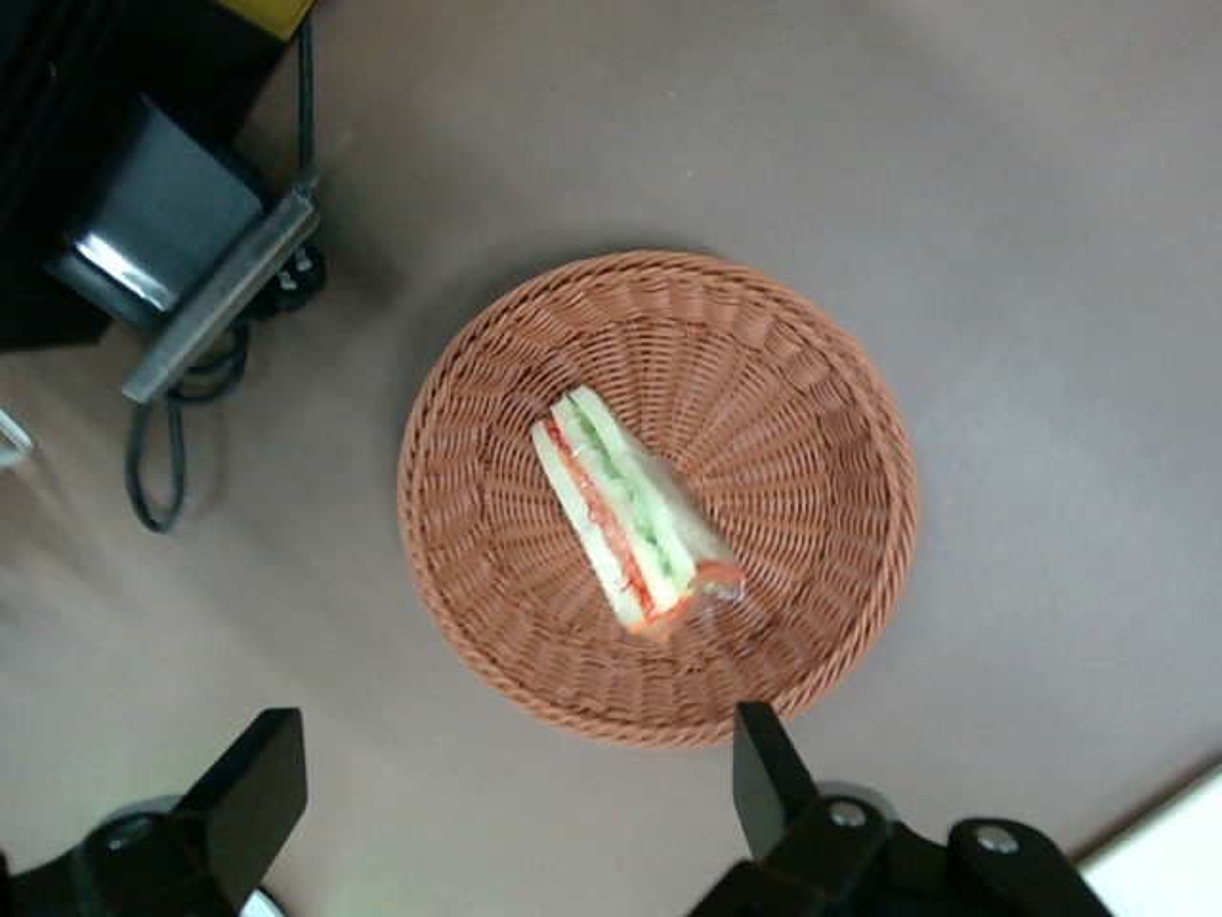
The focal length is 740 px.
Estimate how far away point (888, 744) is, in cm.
49.5
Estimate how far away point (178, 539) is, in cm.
51.5
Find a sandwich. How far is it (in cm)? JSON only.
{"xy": [659, 558], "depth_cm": 35.6}
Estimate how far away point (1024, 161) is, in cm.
40.0
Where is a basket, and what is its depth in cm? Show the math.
Pixel: (732, 377)
Edges: (420, 590), (893, 406)
Span in the image = sqrt((893 - 420)^2 + (590 - 406)^2) = 508 px
Real span: about 28.7 cm
Distance = focal length * real span / span in the image = 740 * 28.7 / 508 = 41.8 cm
